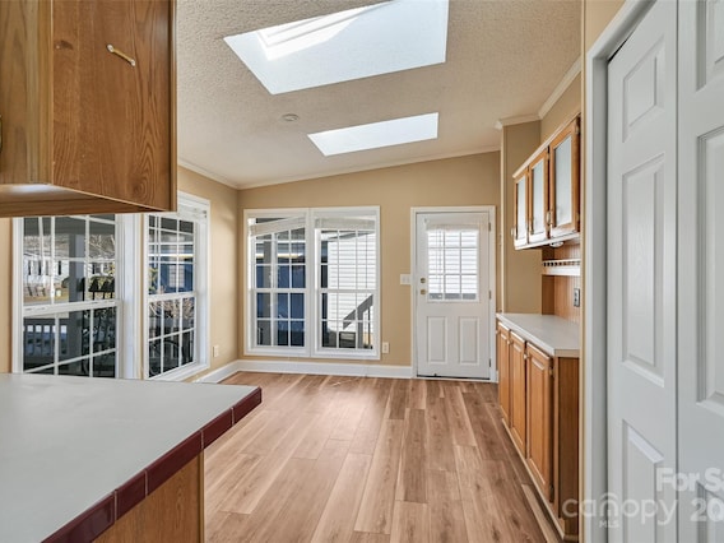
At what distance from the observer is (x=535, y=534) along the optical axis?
1.79m

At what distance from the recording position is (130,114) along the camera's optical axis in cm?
92

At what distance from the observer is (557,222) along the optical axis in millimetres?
2136

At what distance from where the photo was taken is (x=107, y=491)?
1.98 feet

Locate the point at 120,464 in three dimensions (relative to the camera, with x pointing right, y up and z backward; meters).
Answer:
(-0.43, -0.34, -0.68)

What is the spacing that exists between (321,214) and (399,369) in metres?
2.13

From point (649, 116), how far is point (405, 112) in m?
2.28

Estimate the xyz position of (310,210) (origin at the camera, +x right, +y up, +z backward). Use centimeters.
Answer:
(-64, 76, -468)

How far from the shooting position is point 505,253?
141 inches

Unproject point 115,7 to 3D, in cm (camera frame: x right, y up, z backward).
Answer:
(-56, 60, -87)

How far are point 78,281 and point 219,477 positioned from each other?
1712mm

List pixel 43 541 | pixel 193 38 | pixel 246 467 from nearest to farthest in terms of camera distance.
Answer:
1. pixel 43 541
2. pixel 193 38
3. pixel 246 467

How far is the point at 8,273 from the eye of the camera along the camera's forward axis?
6.84 feet

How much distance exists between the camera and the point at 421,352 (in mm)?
4403

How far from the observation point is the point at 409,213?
175 inches

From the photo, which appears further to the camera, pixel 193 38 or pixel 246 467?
pixel 246 467

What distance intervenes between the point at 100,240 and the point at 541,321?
338 cm

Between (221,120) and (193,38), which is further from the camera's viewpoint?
(221,120)

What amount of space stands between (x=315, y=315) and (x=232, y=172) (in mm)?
1941

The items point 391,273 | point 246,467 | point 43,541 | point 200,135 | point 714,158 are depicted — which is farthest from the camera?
point 391,273

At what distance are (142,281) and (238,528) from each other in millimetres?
2173

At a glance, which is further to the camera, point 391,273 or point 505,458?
point 391,273

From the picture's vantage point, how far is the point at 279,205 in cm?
475
